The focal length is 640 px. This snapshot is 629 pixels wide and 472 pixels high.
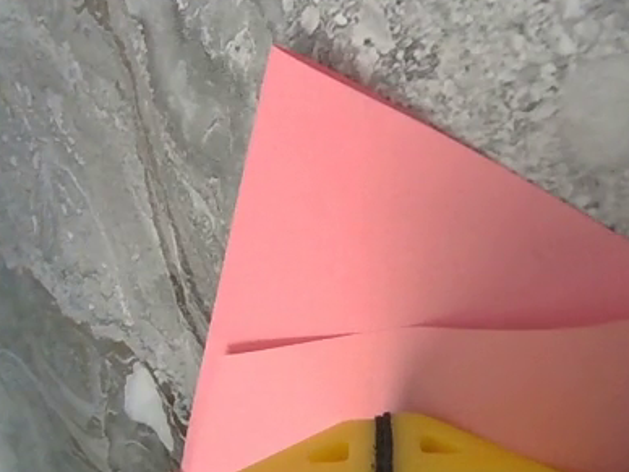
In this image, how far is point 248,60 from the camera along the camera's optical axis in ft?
0.349

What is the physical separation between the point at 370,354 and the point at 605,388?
0.112 ft

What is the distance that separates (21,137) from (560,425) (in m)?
0.160

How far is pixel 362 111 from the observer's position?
0.088 metres

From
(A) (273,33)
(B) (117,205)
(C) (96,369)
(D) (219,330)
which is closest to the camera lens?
(A) (273,33)

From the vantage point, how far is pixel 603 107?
65mm

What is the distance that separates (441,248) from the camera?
0.082m

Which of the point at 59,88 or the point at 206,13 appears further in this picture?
the point at 59,88

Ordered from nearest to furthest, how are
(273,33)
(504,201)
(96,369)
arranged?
1. (504,201)
2. (273,33)
3. (96,369)

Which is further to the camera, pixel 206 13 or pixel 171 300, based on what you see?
pixel 171 300

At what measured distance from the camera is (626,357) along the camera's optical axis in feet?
0.221

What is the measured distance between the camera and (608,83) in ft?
0.212

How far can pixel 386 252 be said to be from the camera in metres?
0.088

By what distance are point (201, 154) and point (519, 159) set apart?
66 mm

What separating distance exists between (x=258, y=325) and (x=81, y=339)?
0.274 feet

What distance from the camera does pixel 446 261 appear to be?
0.081 metres

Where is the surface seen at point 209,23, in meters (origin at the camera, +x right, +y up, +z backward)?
(-0.018, 0.037, -0.112)

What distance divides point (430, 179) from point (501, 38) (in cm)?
2.0

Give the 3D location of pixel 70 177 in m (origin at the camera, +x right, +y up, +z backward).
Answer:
(-0.060, 0.015, -0.163)

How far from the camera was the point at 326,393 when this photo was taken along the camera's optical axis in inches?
3.99

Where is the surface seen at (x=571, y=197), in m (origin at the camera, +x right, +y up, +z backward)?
(0.029, 0.004, -0.070)

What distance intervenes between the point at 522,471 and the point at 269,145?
2.42 inches
